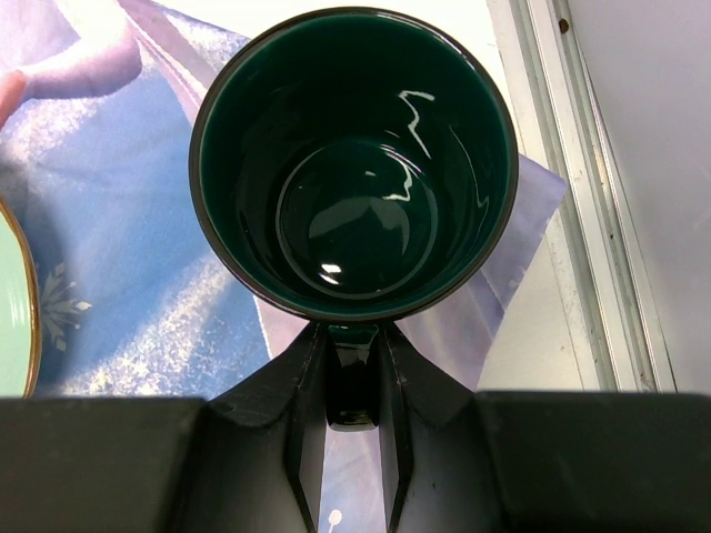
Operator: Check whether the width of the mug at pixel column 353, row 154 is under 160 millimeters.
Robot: yes
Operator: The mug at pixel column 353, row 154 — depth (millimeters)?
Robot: Looks like 153 millimeters.
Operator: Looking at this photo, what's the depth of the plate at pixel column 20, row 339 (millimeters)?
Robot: I'd say 179 millimeters.
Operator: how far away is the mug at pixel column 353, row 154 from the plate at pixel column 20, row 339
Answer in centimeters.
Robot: They're about 15.7 centimeters apart.
